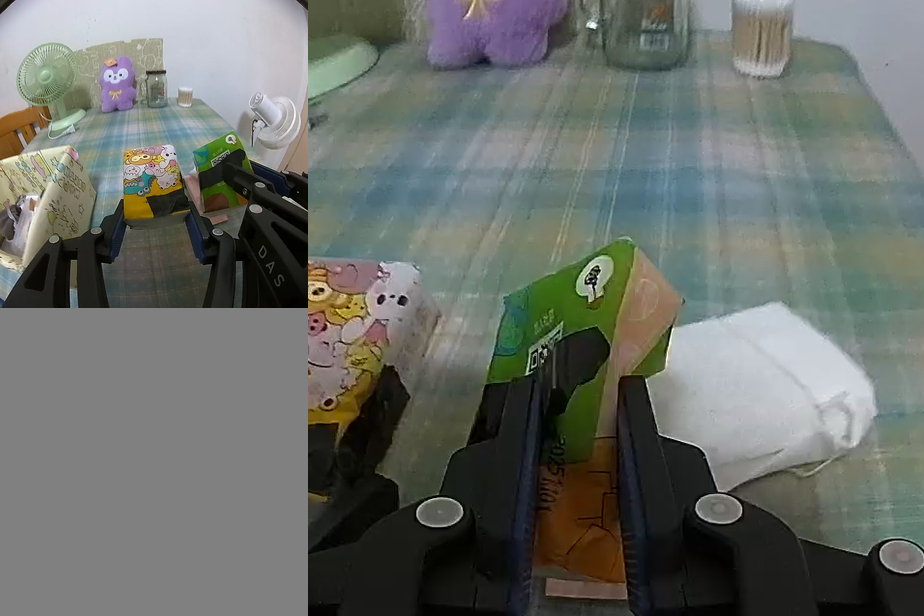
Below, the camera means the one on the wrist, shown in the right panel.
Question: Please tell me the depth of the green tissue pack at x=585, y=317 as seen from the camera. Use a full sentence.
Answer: The distance from the camera to the green tissue pack at x=585, y=317 is 0.123 meters.

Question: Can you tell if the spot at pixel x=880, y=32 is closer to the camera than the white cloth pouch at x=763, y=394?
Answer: no

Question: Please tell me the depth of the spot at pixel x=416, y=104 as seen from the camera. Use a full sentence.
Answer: The spot at pixel x=416, y=104 is at a depth of 0.466 meters.

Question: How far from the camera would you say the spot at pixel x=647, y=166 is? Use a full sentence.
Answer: The spot at pixel x=647, y=166 sits 0.374 meters from the camera.

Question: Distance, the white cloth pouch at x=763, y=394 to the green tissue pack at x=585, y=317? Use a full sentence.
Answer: The distance separating the white cloth pouch at x=763, y=394 and the green tissue pack at x=585, y=317 is roughly 0.109 meters.

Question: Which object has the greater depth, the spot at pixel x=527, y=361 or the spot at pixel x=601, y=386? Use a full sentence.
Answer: Of the spot at pixel x=527, y=361 and the spot at pixel x=601, y=386, the one farther from the camera is the spot at pixel x=527, y=361.

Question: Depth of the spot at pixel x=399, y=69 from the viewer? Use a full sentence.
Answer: In camera coordinates, the spot at pixel x=399, y=69 has a depth of 0.539 meters.

